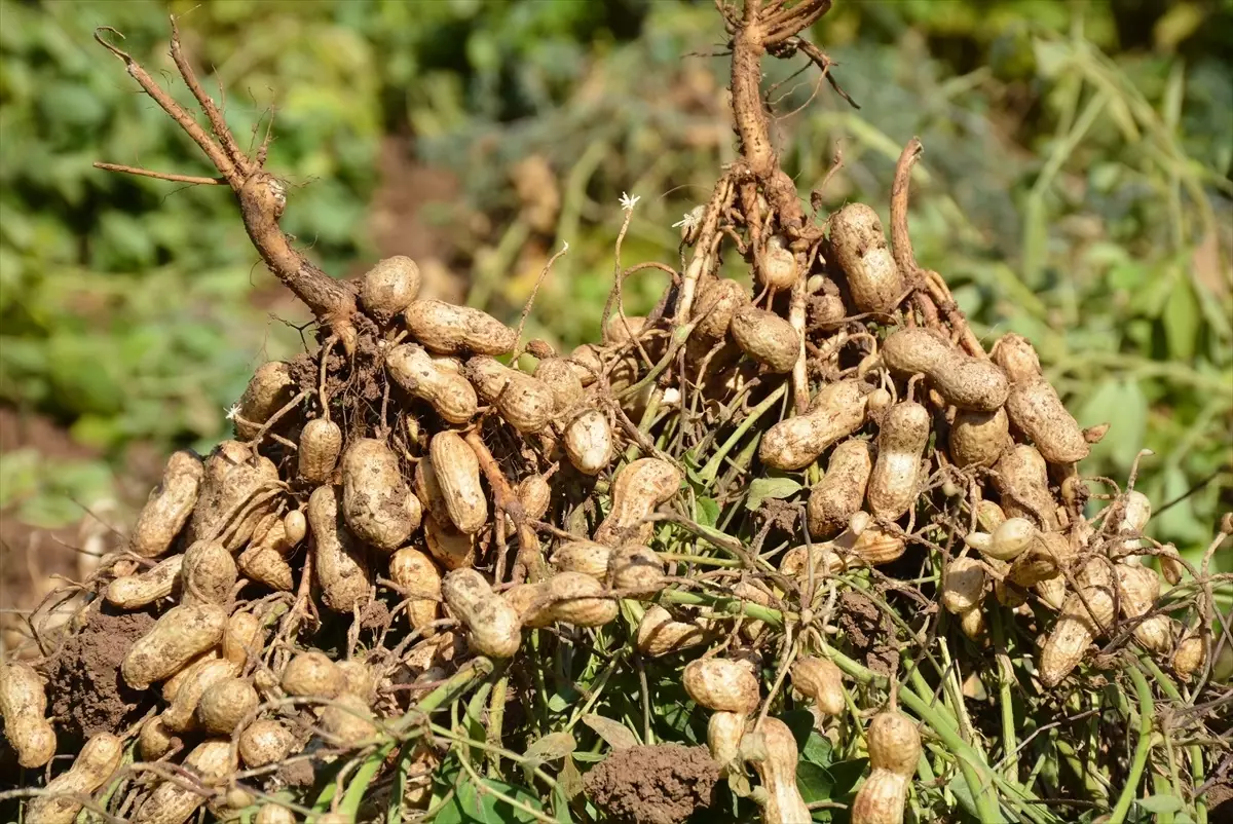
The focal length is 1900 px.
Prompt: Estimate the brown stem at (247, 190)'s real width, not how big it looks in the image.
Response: For the brown stem at (247, 190), the width is 1.1 centimetres.

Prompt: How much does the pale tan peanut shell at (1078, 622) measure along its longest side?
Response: Along its longest axis, the pale tan peanut shell at (1078, 622) measures 3.8 centimetres.

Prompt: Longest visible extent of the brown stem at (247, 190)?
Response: In real life, the brown stem at (247, 190) is about 11.6 centimetres long.

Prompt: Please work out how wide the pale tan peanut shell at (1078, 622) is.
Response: The true width of the pale tan peanut shell at (1078, 622) is 1.2 centimetres.

